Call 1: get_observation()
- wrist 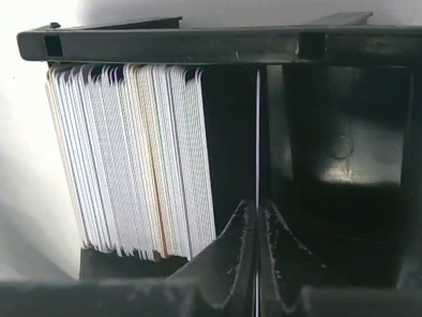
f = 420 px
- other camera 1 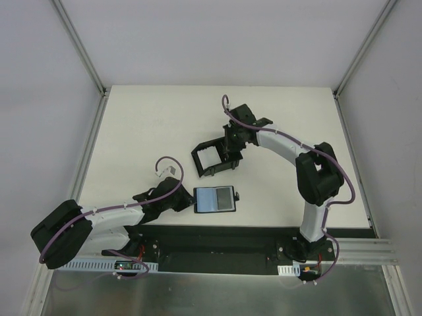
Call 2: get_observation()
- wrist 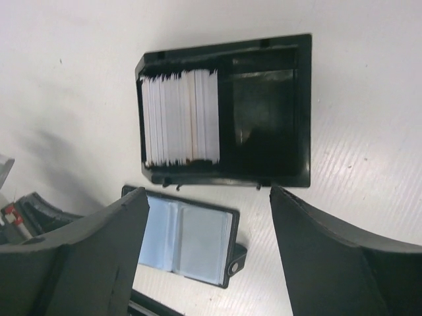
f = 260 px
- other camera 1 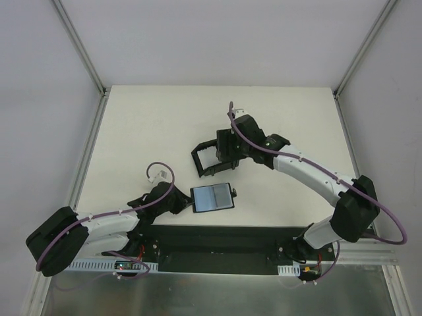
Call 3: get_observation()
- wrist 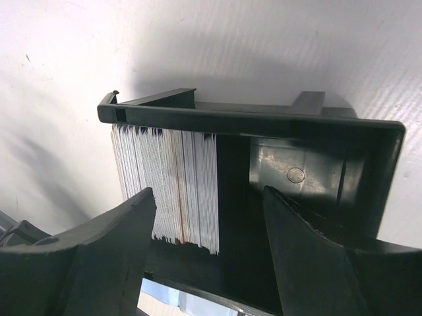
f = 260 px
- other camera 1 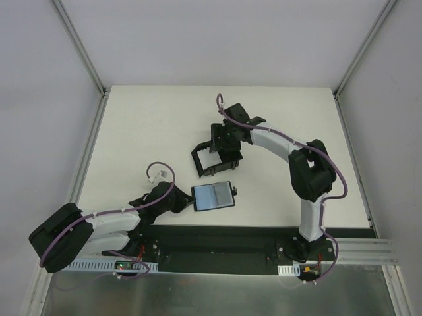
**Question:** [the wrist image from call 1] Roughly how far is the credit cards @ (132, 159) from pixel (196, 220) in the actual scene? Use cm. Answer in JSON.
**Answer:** {"answer_cm": 3.6}

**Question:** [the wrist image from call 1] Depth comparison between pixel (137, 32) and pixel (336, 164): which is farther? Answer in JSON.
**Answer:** {"answer": "pixel (336, 164)"}

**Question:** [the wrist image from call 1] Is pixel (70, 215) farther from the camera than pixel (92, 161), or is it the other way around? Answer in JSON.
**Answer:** {"answer": "pixel (70, 215)"}

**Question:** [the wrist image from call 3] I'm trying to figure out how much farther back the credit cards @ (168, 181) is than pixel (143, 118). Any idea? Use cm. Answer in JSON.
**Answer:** {"answer_cm": 3.4}

